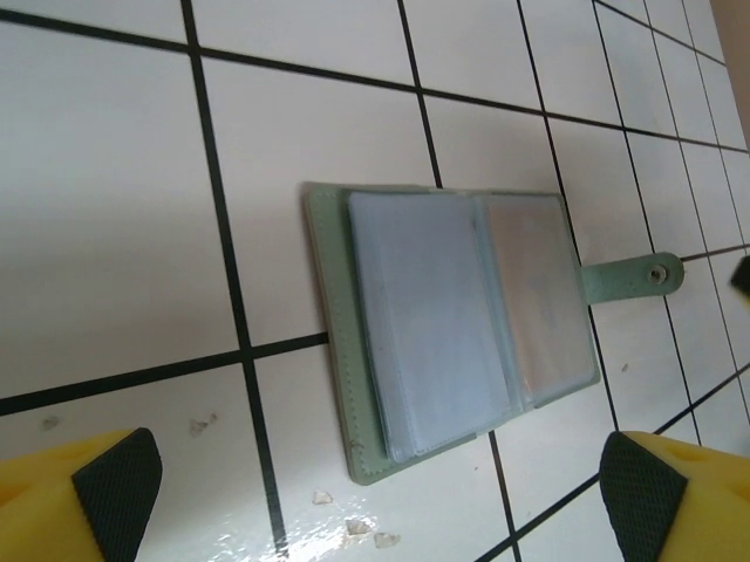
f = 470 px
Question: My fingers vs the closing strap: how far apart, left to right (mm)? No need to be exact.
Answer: 135 millimeters to the right.

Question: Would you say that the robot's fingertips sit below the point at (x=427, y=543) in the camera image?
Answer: No.

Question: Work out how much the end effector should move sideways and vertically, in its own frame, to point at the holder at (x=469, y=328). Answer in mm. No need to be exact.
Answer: 38 millimeters to the right, 29 millimeters down.

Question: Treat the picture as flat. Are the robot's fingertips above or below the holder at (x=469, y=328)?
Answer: Below.

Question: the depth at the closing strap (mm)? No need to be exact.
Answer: 243 millimeters.

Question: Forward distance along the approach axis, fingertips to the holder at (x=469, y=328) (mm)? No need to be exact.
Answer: 94 millimeters.

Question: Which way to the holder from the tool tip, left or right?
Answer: Right.

